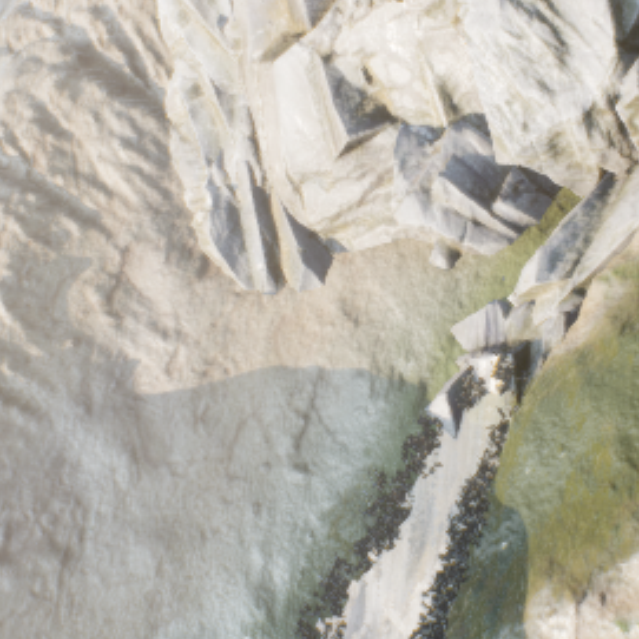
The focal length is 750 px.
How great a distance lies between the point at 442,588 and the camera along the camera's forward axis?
17.9 metres

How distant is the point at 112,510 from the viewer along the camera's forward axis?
2913 centimetres

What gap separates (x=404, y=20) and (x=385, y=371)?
10468mm

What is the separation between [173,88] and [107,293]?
9.66 meters

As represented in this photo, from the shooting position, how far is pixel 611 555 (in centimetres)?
1317

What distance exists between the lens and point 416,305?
892 inches

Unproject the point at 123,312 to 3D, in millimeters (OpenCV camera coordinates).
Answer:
(-8191, -440, 33107)

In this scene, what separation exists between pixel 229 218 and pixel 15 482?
13.6 m

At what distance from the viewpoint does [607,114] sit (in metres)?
16.7

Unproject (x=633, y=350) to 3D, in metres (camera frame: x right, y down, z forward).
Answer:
(6.19, 0.58, 14.43)

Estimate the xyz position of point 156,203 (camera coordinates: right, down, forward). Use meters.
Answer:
(-7.12, -5.26, 34.06)

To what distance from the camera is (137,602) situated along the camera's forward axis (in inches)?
1044

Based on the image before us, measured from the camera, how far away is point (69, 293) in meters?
35.3

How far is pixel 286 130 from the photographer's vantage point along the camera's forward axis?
2609 cm

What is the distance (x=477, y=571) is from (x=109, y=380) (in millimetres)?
19658

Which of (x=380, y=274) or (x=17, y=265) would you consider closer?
(x=380, y=274)

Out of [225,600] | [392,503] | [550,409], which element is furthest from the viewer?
[225,600]

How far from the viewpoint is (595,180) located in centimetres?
1829

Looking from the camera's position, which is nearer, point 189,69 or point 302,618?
point 302,618

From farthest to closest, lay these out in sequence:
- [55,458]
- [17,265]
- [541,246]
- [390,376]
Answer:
[17,265]
[55,458]
[390,376]
[541,246]

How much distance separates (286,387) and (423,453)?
702 cm

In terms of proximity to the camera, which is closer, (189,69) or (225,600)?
(225,600)

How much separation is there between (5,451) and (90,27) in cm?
2219
